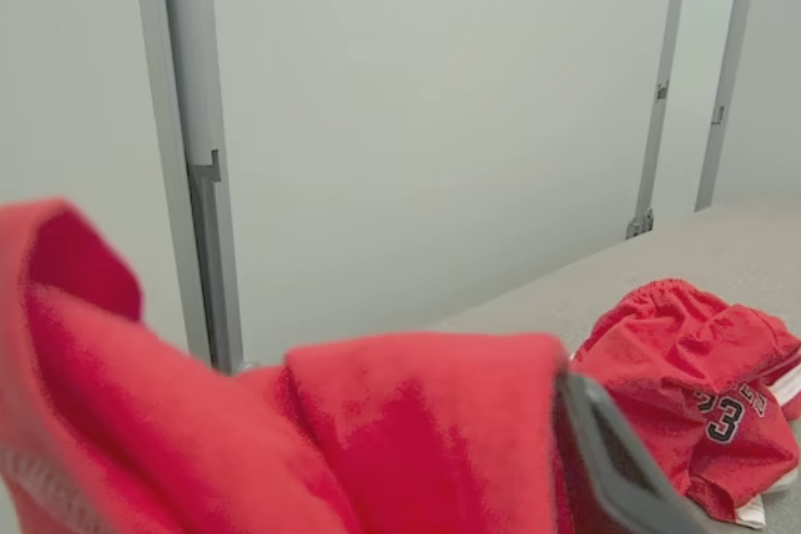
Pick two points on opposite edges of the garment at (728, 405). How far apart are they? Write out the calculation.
True size ≈ 15.5 cm
Edges: (622, 299), (794, 470)
Size in the image = √((794 − 622)² + (470 − 299)²) = 243 px
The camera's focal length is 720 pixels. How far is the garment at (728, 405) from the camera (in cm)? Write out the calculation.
Depth = focal length × true size / size in the image = 720 × 15.5 / 243 = 45.9 cm
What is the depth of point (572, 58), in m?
1.214
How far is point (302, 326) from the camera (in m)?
0.936
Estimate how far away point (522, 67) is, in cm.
111.9
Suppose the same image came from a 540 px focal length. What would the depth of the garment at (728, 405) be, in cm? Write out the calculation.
Depth = focal length × true size / size in the image = 540 × 15.5 / 243 = 34.4 cm
